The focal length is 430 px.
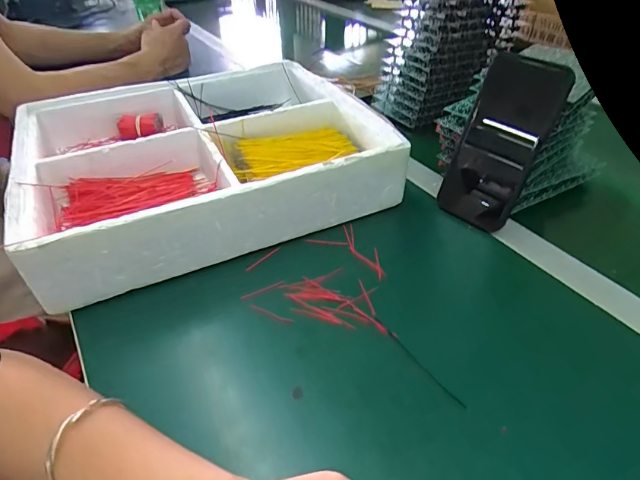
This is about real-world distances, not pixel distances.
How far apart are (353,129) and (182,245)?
0.26 m

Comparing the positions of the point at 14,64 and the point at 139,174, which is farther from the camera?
the point at 14,64

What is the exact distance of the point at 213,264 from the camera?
42.5 centimetres

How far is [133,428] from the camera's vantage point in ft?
0.86

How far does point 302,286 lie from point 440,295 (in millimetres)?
154

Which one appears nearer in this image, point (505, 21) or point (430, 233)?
point (430, 233)

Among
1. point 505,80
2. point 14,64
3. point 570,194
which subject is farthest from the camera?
point 14,64

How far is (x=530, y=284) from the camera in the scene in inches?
17.03

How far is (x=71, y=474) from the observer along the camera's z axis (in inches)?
9.37

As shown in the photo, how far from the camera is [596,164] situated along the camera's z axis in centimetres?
53.6

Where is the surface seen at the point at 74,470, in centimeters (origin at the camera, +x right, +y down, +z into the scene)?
(-13.7, 12.8, 23.9)

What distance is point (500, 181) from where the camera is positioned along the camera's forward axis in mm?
442

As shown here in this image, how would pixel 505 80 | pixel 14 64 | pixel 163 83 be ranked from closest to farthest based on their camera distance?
pixel 505 80, pixel 163 83, pixel 14 64

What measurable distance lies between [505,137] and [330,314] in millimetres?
251

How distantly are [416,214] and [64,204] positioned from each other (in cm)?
38.3

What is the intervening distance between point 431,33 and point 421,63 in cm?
4.2

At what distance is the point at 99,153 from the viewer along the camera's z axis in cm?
47.1

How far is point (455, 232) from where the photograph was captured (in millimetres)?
473

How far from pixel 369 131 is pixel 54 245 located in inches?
13.30

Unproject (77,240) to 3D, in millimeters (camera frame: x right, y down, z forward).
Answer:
(-194, 0, 344)

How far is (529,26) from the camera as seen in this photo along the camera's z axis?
2.914 ft

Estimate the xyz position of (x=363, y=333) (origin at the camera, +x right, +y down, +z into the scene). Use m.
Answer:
(0.036, 0.078, 0.358)

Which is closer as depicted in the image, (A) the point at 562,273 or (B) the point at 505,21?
(A) the point at 562,273
